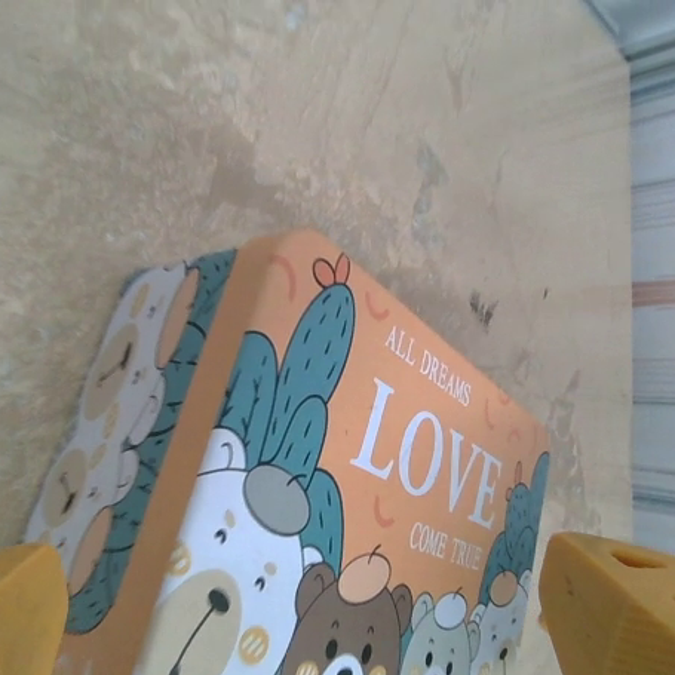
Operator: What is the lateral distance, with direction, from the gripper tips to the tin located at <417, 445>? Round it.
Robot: right by 3 centimetres
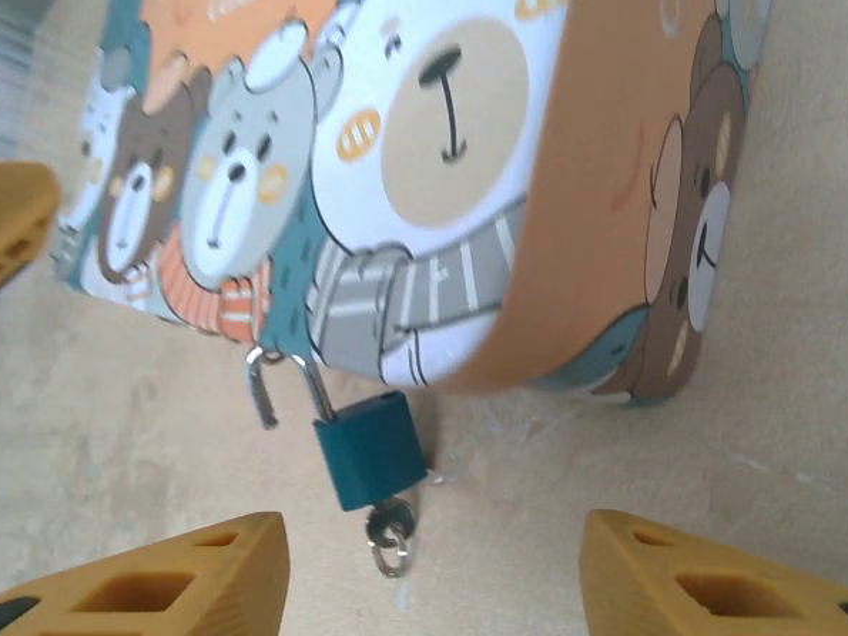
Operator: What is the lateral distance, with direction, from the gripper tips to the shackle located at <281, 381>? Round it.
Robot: left by 6 centimetres
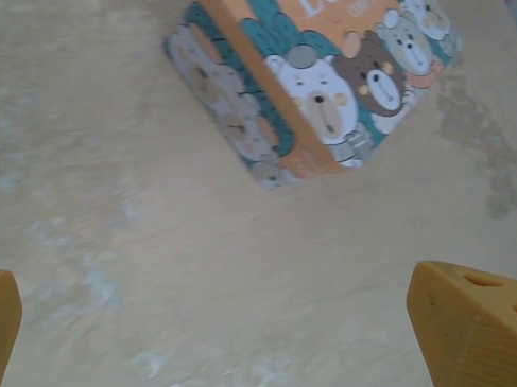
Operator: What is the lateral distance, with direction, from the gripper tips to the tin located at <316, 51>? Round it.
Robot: right by 6 centimetres
